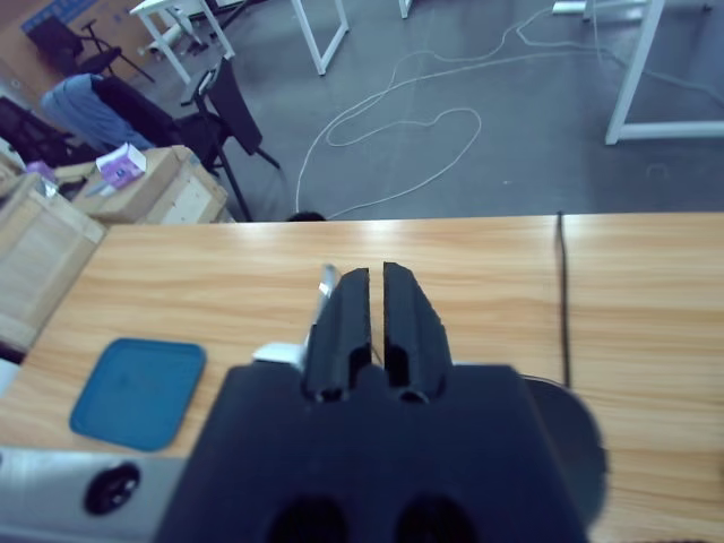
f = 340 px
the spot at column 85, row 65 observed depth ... 305.0 centimeters
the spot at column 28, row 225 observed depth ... 86.8 centimeters
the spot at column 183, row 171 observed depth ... 129.9 centimeters
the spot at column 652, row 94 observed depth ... 163.4 centimeters
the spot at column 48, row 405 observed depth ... 60.5 centimeters
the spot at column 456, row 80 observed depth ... 212.6 centimeters
